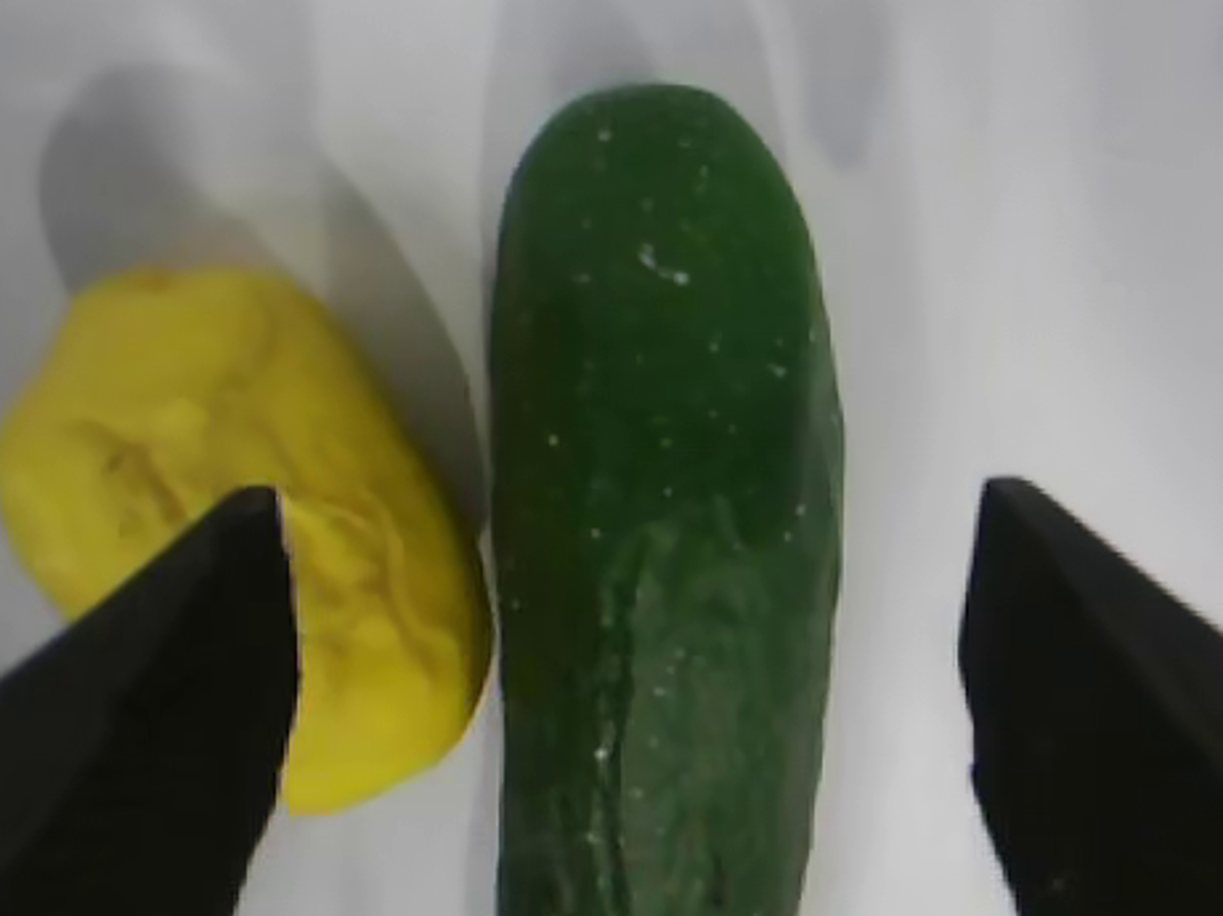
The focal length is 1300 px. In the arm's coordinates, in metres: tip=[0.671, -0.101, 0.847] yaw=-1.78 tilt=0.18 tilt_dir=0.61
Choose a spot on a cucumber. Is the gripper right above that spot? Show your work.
Cucumber: at (656, 561)
Spot straight below the gripper: (636, 511)
Gap right in the image ≈ 0.002 m
Gap up in the image ≈ -0.006 m
Image right, in the arm's axes = (cos(yaw), sin(yaw)) = (cos(-1.78), sin(-1.78)) = (-0.208, -0.978)
Image up, in the arm's axes = (-sin(yaw), cos(yaw)) = (0.978, -0.208)
Move = gap right * image right + gap up * image up = 0.002 * (-0.208, -0.978) + (-0.006) * (0.978, -0.208) = (-0.006, -0.001) m
Goal = tip + move = (0.671, -0.101) + (-0.006, -0.001) = (0.665, -0.102) m
Distance to move = sqrt((-0.006)^2 + (-0.001)^2) = 0.006 m
Lined up (within 0.02 m)? 0.006 < 0.02, so yes
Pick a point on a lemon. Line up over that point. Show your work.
Lemon: at (364, 611)
Spot straight below the gripper: (636, 511)
Gap right in the image ≈ -0.030 m
Gap up in the image ≈ -0.017 m
Image right, in the arm's axes = (cos(yaw), sin(yaw)) = (cos(-1.78), sin(-1.78)) = (-0.208, -0.978)
Image up, in the arm's axes = (-sin(yaw), cos(yaw)) = (0.978, -0.208)
Move = gap right * image right + gap up * image up = -0.030 * (-0.208, -0.978) + (-0.017) * (0.978, -0.208) = (-0.010, 0.033) m
Goal = tip + move = (0.671, -0.101) + (-0.010, 0.033) = (0.661, -0.068) m
Distance to move = sqrt((-0.010)^2 + 0.033^2) = 0.034 m
Lined up before the move (within 0.02 m)? 0.034 >= 0.02, so no
